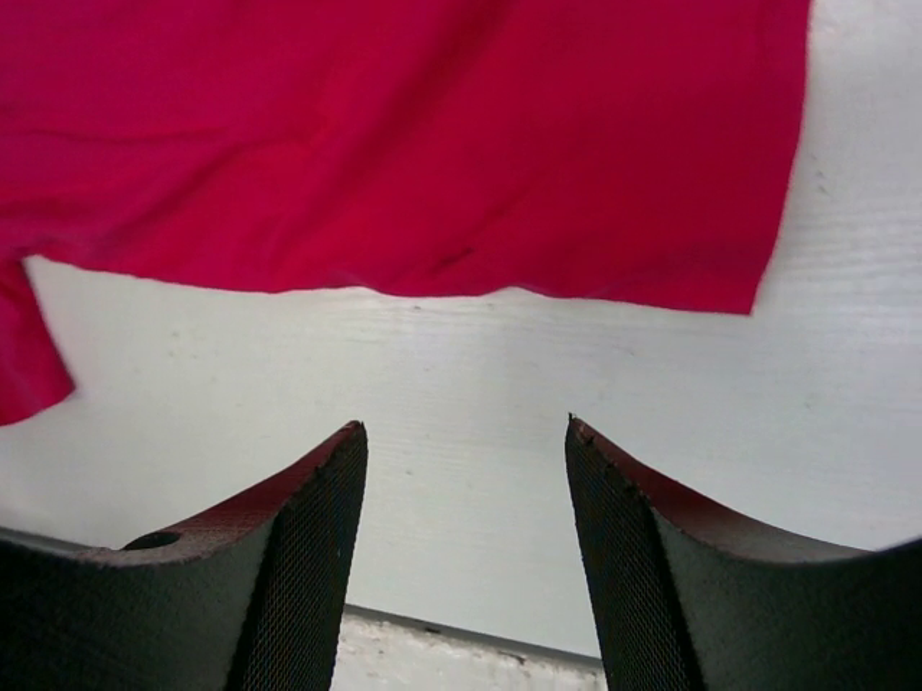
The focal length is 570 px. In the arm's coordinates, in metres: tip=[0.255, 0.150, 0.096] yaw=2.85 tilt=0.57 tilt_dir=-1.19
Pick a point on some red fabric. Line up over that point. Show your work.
Red fabric: at (401, 147)
Going straight down, the gripper lands at: (554, 310)
Offset right in the picture ≈ -0.061 m
Offset up in the picture ≈ 0.059 m
Picture right, in the arm's axes = (cos(yaw), sin(yaw)) = (cos(2.85), sin(2.85)) = (-0.958, 0.287)
Picture up, in the arm's axes = (-sin(yaw), cos(yaw)) = (-0.287, -0.958)
Move = offset right × picture right + offset up × picture up = -0.061 × (-0.958, 0.287) + 0.059 × (-0.287, -0.958) = (0.042, -0.074) m
Target = tip + move = (0.255, 0.150) + (0.042, -0.074) = (0.297, 0.076) m
Length of the move = √(0.042² + (-0.074)²) = 0.085 m
Lined up before moving (within 0.02 m)? 0.085 ≥ 0.02, so no
